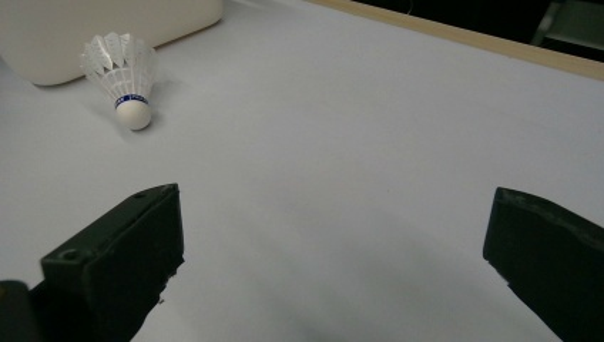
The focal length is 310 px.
**From where the camera stands, is the spot at pixel 325,124 or the spot at pixel 288,291 closer?**
The spot at pixel 288,291

**Kindly provide the distance between the spot at pixel 22,136 and the spot at pixel 342,214. (in centimetres) No need to be exact.**
29cm

**Compute the norm of the vector from the spot at pixel 71,174 to the spot at pixel 288,291. (in centimetres) No need to be exact.**
19cm

**If I'm looking through this camera, how far away is the spot at pixel 277,204, in centimetres? No need to be exact.**
20cm

**Say whether the spot at pixel 22,136 is located less than 40cm from the camera that shot this. Answer yes or no.**
Yes

**Camera distance of the spot at pixel 71,174, in centimetres? No need to be exact.**
23cm

**Depth reading at the spot at pixel 146,30, in centimetres? No need to be exact.**
34cm

**Not the pixel distance, the real one: how far is the spot at pixel 325,124 from the spot at pixel 146,30, in centimetres? No need to be exact.**
24cm

